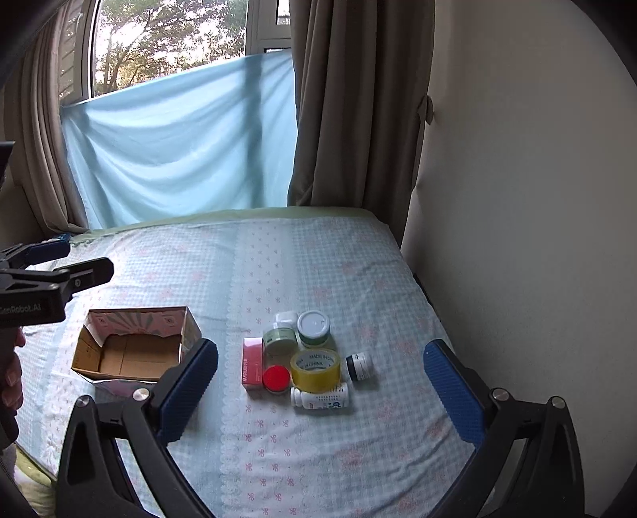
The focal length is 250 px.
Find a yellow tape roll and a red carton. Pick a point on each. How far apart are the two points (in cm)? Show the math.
Yellow tape roll: at (313, 378), depth: about 39.7 cm
Red carton: at (253, 346), depth: about 47.1 cm
Difference across the image: about 12.8 cm
Depth difference = 47.1 - 39.7 = 7.4 cm
Straight-line distance = sqrt(difference across the image^2 + depth difference^2) = sqrt(12.8^2 + 7.4^2) = 14.8 cm
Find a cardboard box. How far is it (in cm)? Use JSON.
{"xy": [124, 349], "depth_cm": 44.7}
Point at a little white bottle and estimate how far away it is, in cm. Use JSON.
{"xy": [337, 398], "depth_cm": 39.9}
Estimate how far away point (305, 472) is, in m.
0.318
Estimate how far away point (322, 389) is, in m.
0.402
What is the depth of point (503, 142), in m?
0.420
